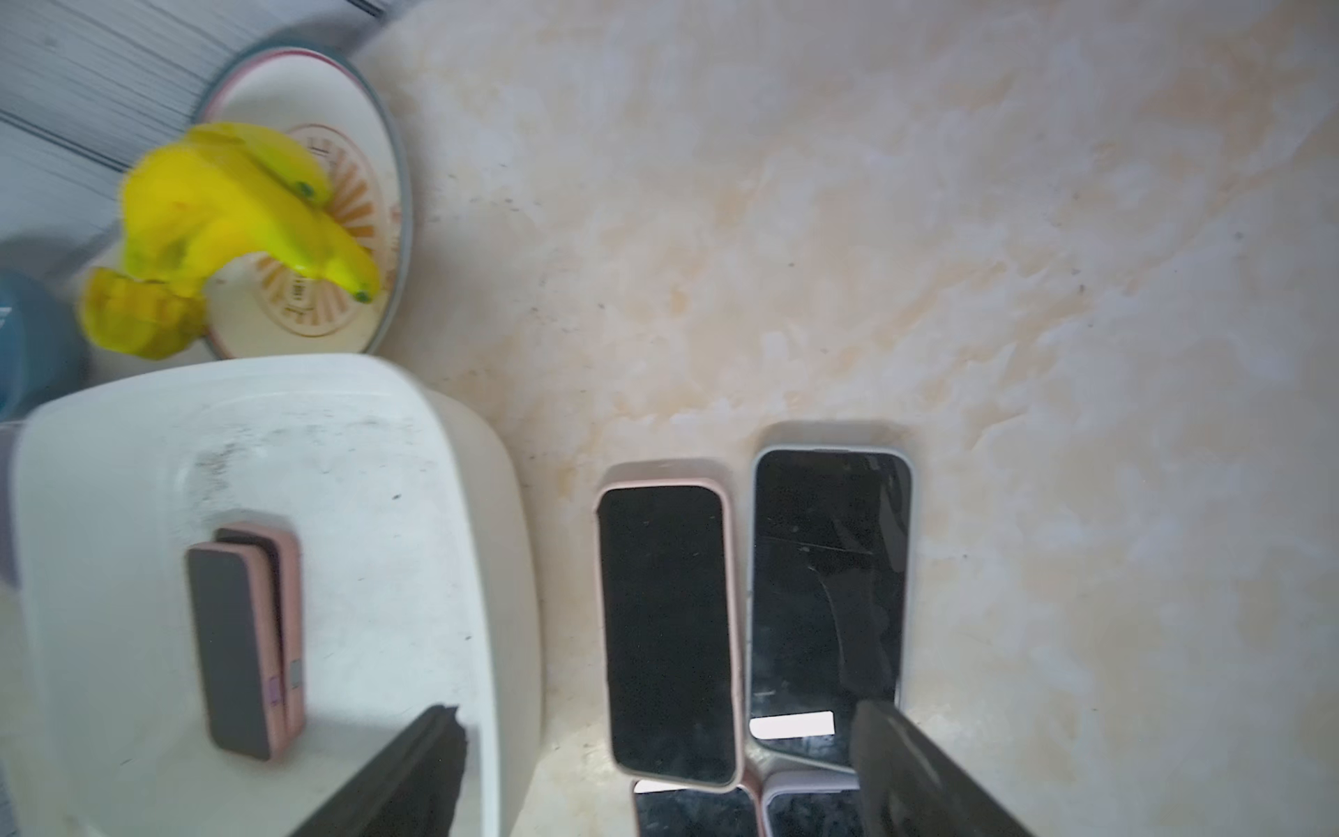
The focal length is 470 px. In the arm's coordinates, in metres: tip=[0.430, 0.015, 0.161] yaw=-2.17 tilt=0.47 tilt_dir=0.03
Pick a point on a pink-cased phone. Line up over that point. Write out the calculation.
Pink-cased phone: pixel (671, 480)
Going straight down, the gripper lands at: (749, 517)
Error right in the picture: about -0.040 m
Error up in the picture: about 0.016 m
Picture right, in the arm's axes = (cos(yaw), sin(yaw)) = (cos(-2.17), sin(-2.17)) = (-0.564, -0.826)
Picture up, in the arm's axes = (-sin(yaw), cos(yaw)) = (0.826, -0.564)
Move = error right * picture right + error up * picture up = -0.040 * (-0.564, -0.826) + 0.016 * (0.826, -0.564) = (0.036, 0.024) m
New position = tip + move = (0.430, 0.015) + (0.036, 0.024) = (0.466, 0.039) m
Distance to move = sqrt(0.036^2 + 0.024^2) = 0.043 m
Lined up already (within 0.02 m)? 0.043 >= 0.02, so no
